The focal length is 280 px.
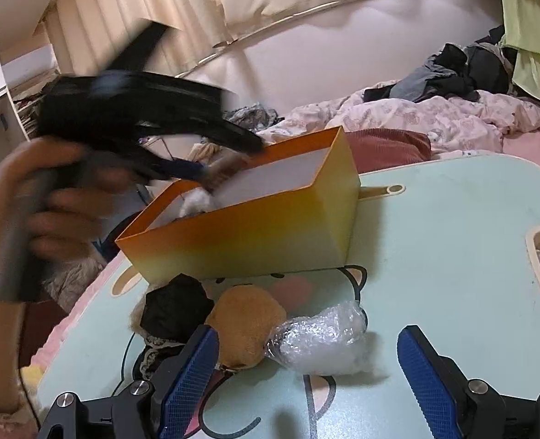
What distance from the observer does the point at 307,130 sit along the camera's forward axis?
92.5 centimetres

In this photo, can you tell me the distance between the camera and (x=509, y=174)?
18.9 centimetres

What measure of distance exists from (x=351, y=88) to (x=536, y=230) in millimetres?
1330

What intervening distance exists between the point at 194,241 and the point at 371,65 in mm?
1313

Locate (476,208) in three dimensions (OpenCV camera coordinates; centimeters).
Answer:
(15.9, -1.4, 17.8)

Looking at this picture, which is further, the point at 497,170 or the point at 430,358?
the point at 497,170

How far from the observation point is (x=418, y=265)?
0.16 m

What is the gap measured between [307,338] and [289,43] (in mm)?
1482

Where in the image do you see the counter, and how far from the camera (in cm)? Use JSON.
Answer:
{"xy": [469, 269], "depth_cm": 13.9}

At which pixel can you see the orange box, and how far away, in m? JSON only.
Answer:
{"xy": [253, 232], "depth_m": 0.193}

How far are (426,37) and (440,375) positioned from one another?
4.633 feet

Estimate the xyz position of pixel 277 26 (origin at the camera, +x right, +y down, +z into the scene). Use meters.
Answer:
(0.005, -0.997, 1.214)

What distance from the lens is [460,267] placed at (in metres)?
0.14

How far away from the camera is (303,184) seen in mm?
286

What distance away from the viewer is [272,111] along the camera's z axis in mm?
1489

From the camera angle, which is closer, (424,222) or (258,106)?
(424,222)

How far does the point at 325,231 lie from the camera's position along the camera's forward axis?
0.18 metres

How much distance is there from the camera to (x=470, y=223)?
16.8cm

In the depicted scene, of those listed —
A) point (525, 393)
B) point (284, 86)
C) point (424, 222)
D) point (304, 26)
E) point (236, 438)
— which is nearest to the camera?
point (525, 393)

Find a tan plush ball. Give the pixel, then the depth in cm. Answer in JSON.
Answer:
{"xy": [246, 320], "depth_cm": 15.1}
